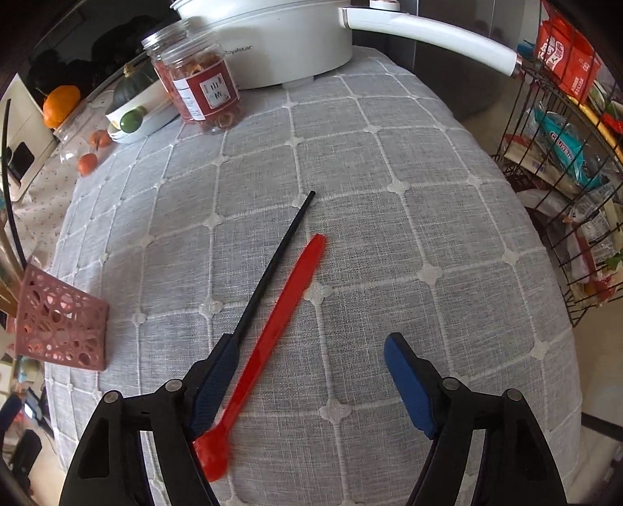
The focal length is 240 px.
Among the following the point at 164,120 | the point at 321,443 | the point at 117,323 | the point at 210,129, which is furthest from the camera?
the point at 164,120

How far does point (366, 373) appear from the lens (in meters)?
0.123

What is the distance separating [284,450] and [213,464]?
5.1 centimetres

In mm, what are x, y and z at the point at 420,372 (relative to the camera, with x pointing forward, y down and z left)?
(76, 36, -39)

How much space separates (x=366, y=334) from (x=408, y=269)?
0.048 m

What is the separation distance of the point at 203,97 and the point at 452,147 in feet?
0.792

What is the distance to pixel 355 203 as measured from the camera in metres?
0.163

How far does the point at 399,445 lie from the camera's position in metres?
0.104

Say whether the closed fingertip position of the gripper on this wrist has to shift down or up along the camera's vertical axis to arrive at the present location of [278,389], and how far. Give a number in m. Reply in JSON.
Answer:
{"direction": "down", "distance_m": 0.030}

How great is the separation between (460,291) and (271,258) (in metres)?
0.125

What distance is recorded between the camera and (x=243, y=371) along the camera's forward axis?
0.431 ft

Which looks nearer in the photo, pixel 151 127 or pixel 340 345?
pixel 340 345

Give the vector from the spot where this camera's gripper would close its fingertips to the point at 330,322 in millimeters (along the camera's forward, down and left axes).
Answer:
(8, -8, -9)

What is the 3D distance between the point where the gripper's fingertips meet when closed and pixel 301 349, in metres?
0.011

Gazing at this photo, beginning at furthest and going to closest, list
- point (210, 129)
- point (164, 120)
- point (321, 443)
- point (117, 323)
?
point (164, 120) > point (210, 129) > point (117, 323) > point (321, 443)

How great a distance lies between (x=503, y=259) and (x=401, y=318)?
0.301 feet

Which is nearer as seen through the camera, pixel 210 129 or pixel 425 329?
pixel 425 329

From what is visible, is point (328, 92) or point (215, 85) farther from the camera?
point (328, 92)

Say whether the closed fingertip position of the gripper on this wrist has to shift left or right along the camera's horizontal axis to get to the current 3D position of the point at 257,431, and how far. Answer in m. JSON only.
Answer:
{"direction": "left", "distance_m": 0.034}

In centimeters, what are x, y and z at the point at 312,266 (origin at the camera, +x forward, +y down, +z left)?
(15.0, -0.4, 0.0)

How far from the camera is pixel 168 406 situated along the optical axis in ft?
0.198

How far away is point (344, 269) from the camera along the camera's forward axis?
14.8 centimetres

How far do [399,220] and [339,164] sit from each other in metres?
0.068

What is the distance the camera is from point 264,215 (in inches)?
6.66

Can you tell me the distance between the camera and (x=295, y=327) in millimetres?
138

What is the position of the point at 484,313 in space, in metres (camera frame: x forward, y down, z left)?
(0.123, 0.025, -0.108)

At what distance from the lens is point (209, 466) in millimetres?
106
